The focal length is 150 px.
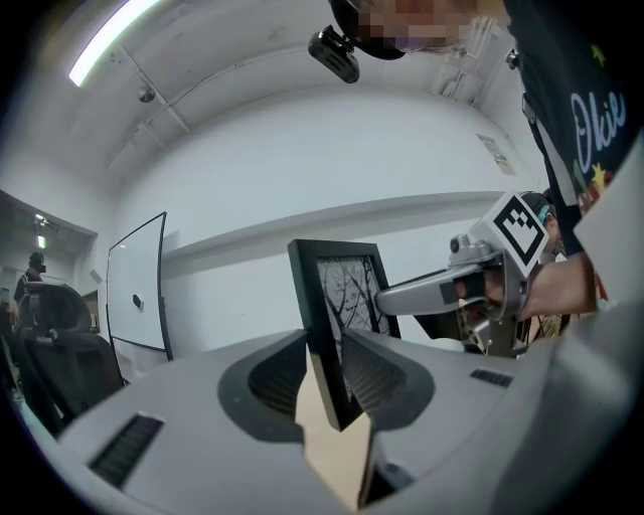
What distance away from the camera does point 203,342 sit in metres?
0.870

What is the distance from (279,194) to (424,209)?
3.037 ft

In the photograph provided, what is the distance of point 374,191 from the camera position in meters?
0.780

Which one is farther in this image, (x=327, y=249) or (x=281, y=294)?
(x=281, y=294)

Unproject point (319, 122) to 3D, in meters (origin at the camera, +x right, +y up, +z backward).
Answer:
(-0.014, 1.003, -0.904)

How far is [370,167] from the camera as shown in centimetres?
80.9

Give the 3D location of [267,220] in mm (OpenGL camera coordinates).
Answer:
(-298, 199, -794)

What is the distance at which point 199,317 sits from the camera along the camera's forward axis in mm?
898

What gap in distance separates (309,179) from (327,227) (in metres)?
0.305

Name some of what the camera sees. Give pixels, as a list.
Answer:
- whiteboard [136, 286]

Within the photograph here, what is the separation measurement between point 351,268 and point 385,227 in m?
0.849

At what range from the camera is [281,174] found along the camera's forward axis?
839mm

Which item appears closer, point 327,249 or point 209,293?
point 327,249

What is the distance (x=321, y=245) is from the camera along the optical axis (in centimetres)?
12.6

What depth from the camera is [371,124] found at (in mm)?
878

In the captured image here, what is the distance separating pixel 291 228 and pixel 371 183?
21.62 inches

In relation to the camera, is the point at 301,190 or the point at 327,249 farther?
the point at 301,190

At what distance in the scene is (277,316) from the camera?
85.7cm
